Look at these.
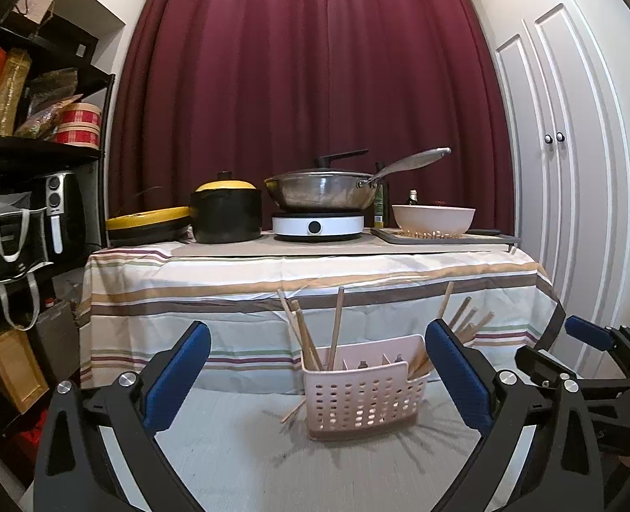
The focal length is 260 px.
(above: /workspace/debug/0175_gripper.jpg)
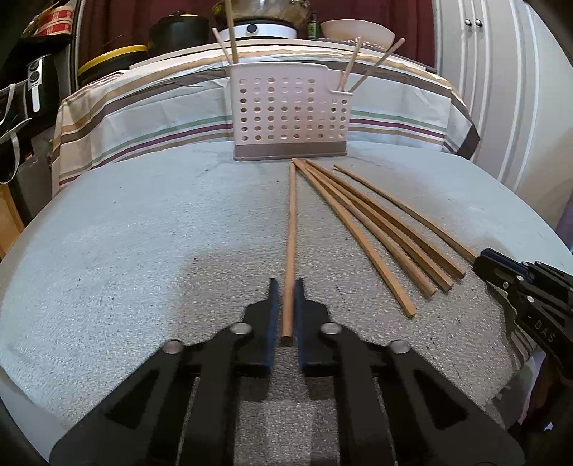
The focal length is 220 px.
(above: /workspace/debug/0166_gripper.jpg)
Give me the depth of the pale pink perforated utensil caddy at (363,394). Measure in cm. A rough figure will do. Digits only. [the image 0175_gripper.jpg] 32
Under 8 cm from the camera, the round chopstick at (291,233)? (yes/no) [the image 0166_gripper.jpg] no
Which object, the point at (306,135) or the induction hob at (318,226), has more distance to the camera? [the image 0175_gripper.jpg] point at (306,135)
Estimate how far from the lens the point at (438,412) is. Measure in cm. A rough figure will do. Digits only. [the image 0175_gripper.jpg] 37
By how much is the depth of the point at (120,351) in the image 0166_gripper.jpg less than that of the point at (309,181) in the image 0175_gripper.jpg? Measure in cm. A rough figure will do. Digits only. 50
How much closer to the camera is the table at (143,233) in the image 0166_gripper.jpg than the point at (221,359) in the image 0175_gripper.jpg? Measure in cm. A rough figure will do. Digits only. 38
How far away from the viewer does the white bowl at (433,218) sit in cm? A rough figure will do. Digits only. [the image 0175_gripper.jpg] 58
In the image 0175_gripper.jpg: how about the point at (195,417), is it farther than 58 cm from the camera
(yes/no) no
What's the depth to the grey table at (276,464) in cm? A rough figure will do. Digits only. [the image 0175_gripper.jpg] 29
